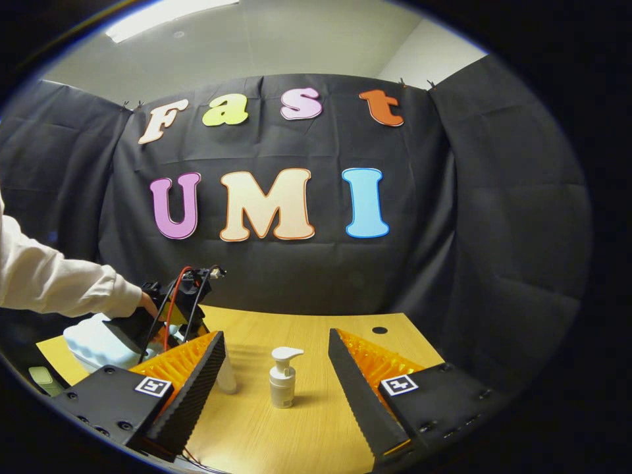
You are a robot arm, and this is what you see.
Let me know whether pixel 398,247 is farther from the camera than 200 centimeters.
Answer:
No.
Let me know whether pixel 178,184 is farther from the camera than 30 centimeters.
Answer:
Yes.
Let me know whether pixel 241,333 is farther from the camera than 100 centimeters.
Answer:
No.
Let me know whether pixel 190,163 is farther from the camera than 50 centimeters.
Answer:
Yes.
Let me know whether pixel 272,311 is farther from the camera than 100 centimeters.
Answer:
No.
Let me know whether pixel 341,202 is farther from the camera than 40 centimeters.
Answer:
Yes.
